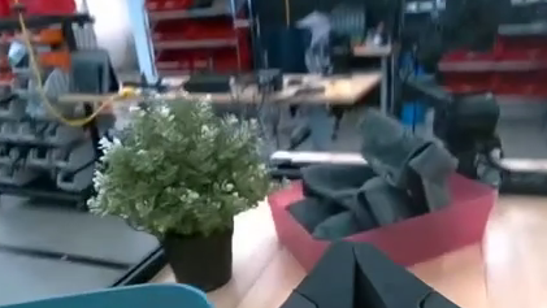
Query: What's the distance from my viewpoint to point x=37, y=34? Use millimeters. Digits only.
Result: 2776
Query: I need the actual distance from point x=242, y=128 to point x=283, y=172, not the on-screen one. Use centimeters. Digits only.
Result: 34.6
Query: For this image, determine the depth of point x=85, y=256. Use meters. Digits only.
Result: 2.369
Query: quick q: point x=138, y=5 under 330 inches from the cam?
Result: yes
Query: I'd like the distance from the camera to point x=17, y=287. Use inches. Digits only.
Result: 84.2
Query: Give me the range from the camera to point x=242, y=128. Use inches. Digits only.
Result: 18.5
